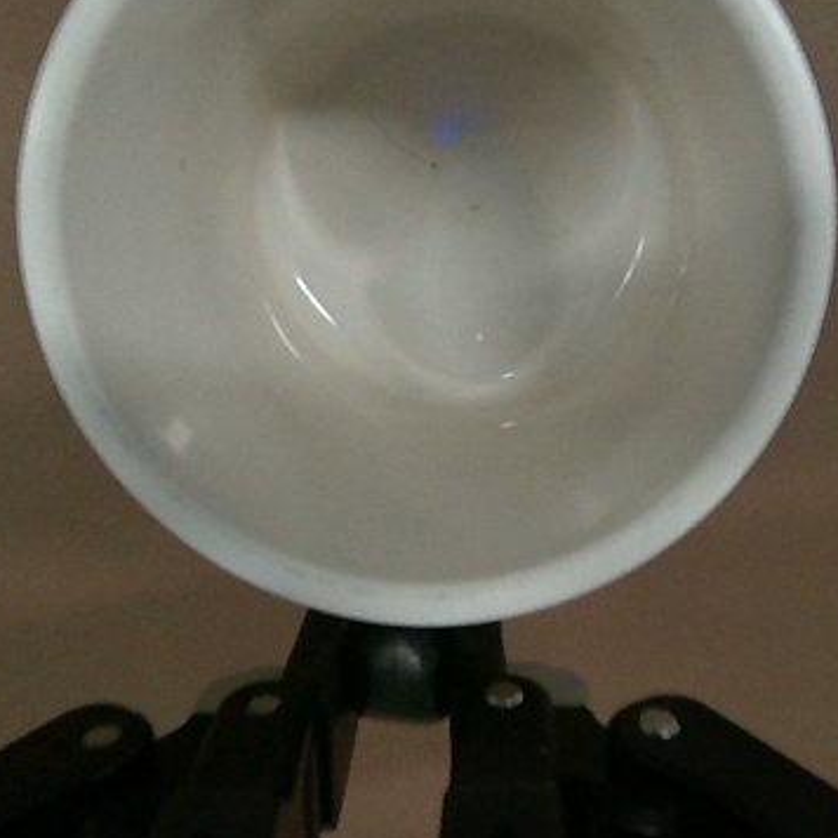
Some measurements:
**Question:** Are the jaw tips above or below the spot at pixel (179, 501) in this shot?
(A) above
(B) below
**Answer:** (B)

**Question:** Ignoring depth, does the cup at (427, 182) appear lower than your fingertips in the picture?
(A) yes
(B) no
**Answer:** (B)

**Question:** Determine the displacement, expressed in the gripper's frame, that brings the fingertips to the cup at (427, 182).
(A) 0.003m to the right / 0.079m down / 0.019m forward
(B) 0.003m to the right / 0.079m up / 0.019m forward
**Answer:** (B)

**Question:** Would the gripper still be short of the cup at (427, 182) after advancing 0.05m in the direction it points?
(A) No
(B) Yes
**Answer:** (A)

